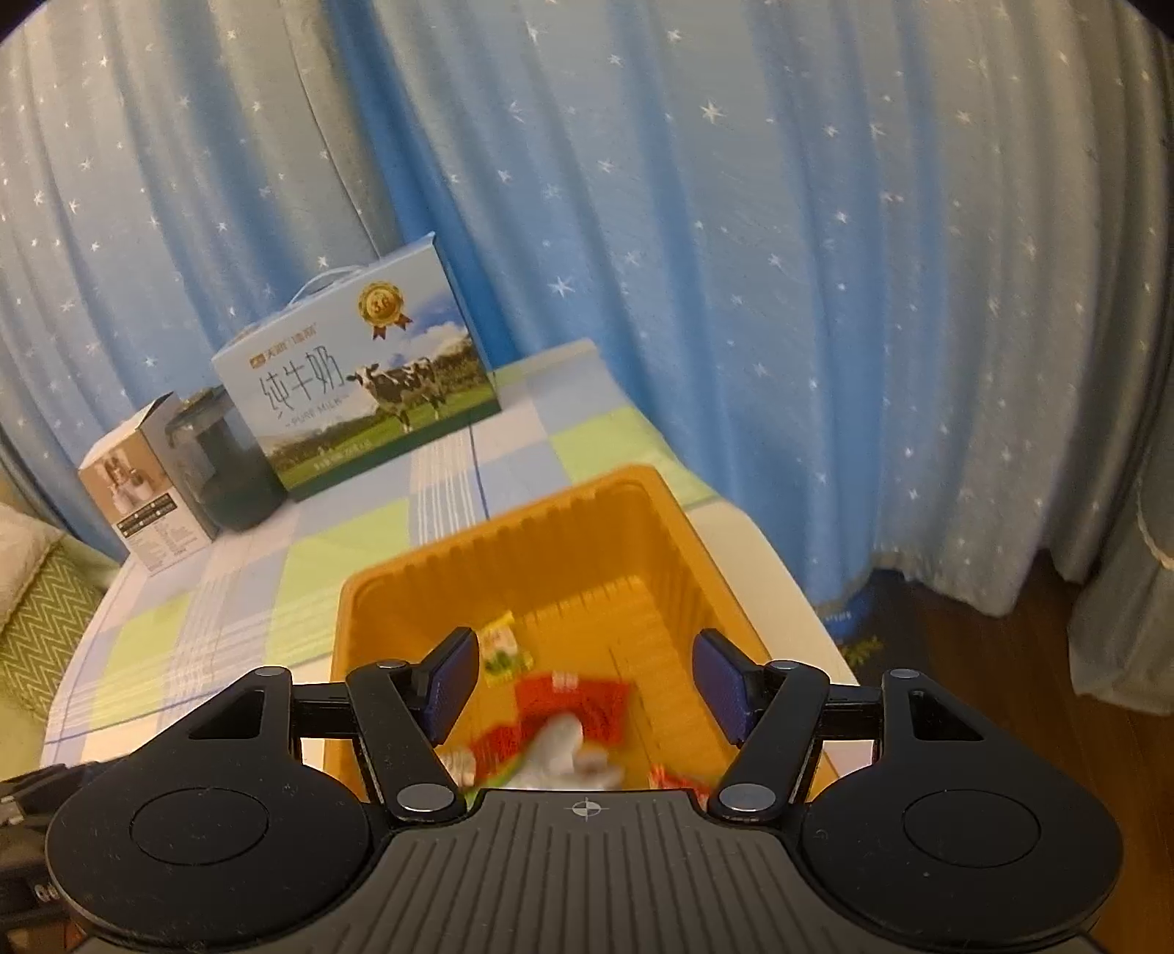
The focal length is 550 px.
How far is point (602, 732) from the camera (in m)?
0.265
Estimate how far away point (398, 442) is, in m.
0.586
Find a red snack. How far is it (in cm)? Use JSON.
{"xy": [596, 700], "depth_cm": 27.7}
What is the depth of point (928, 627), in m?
1.011
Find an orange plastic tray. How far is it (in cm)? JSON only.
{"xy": [609, 584], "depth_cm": 35.8}
